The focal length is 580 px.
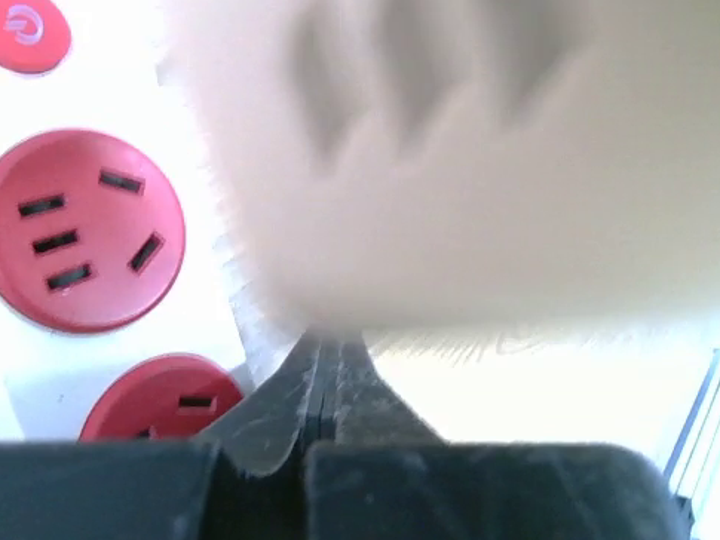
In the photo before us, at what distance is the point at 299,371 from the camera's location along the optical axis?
101 millimetres

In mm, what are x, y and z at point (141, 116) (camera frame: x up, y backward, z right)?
(34, -128, -49)

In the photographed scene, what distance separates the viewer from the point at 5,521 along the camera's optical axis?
0.031 meters

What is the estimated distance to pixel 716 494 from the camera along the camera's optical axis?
47.5 centimetres

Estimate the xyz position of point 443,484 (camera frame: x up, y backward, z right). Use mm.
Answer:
(-12, -32, 5)

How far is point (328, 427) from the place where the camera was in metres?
0.078

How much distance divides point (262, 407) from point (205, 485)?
0.050 metres

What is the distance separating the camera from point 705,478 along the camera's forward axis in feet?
1.487

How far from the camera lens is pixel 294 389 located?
9.3 centimetres

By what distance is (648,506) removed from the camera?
3.1 cm

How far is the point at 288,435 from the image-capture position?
2.84 inches

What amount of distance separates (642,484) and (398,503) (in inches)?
0.53

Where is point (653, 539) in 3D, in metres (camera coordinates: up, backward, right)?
(-0.014, -0.030, 0.015)

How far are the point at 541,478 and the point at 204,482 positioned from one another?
0.020 meters

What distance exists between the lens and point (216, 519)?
0.040 metres

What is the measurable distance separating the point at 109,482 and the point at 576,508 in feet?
0.084
